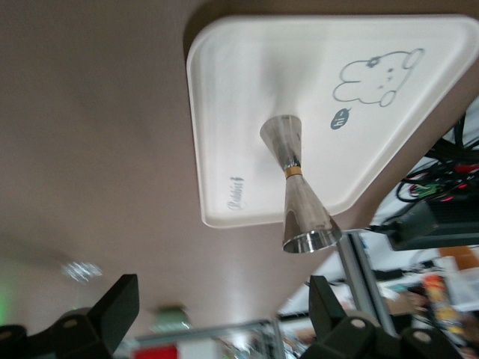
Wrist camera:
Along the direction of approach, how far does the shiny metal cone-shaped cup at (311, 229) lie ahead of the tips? 1.7in along the approach axis.
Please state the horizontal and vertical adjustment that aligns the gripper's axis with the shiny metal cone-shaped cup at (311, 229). You'd move 2.3in right and 1.0in up.
